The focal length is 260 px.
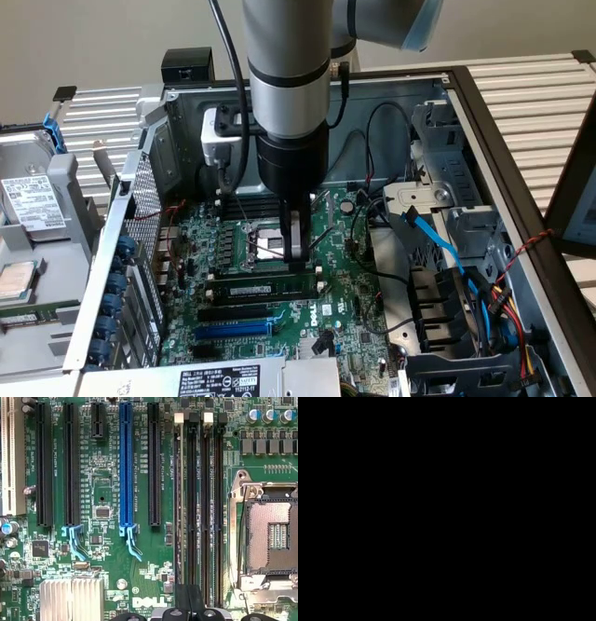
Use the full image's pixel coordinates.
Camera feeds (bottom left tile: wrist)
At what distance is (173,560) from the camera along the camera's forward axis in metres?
0.202

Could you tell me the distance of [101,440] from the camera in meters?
0.199

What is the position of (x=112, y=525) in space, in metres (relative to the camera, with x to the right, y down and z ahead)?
(-0.028, 0.012, 0.203)

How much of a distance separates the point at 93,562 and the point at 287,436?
17.9 cm

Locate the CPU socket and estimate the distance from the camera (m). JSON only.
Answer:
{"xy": [279, 535], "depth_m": 0.197}

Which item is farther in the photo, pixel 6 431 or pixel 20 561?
pixel 20 561

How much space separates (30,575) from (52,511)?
52 millimetres

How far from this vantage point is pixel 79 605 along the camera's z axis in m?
0.201

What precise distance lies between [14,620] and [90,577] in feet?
0.226

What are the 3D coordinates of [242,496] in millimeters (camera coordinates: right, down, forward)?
(72, -10, 196)

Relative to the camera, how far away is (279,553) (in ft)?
0.647

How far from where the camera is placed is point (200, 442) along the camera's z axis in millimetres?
193

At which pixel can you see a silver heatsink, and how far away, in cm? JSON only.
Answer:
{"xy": [69, 607], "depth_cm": 20.1}

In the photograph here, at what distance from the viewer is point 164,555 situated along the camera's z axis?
0.665 feet

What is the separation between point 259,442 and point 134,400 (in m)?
0.099

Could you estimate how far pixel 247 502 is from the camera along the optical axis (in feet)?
0.640

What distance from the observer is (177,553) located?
0.201 m
